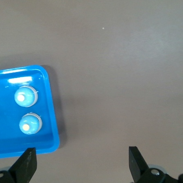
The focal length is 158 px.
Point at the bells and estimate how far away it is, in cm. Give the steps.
Position in the image: (26, 96)
Edge pixels: (25, 86), (25, 107)
Size in the image = 107 - 86 = 21 px
Real size ≈ 6.1 cm
Distance = focal length · real size / size in the image = 158 · 6.1 / 21 = 45.9 cm
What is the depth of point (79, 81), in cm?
47.1
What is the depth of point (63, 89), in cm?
47.7
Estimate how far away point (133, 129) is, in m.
0.480
